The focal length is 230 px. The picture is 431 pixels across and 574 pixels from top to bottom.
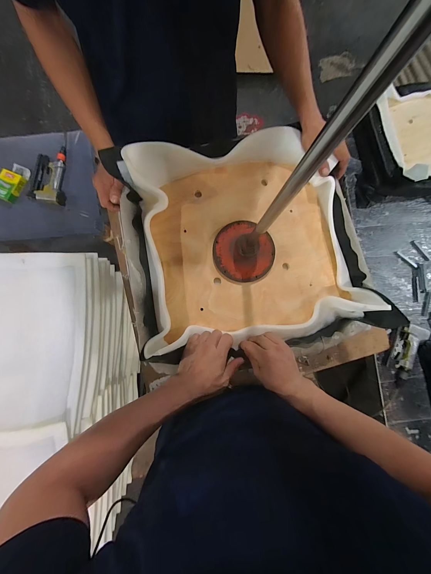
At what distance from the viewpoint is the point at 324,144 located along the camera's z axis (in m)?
0.190

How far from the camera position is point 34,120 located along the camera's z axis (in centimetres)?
167.6

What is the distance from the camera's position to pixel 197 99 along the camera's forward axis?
46.1cm

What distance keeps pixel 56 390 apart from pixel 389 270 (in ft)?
4.280

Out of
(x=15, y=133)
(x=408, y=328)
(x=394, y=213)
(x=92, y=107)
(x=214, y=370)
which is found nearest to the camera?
(x=214, y=370)

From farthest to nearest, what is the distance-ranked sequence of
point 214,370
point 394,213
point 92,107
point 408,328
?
point 394,213, point 408,328, point 92,107, point 214,370

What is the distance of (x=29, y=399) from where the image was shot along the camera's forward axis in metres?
0.726

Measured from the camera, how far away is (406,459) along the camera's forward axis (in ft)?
0.988

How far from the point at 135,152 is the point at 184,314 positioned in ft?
1.166

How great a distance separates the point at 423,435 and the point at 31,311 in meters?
1.497

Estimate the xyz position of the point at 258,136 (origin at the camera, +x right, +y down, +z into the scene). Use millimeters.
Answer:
(96, -339, 512)

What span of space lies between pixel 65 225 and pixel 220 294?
0.791m

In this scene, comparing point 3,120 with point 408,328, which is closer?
point 408,328

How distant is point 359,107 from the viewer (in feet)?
0.507

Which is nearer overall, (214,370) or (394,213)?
(214,370)

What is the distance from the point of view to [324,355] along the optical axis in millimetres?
579

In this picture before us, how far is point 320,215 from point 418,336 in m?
0.674

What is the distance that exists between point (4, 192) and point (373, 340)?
134.0 cm

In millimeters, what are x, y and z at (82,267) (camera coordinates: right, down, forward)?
(-469, -67, 803)

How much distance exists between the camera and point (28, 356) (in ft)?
2.472

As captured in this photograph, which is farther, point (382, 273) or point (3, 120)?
point (3, 120)

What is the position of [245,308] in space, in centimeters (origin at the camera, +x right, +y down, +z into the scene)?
(7.0, 5.1, 53.2)

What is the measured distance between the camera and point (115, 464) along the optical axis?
32.4cm
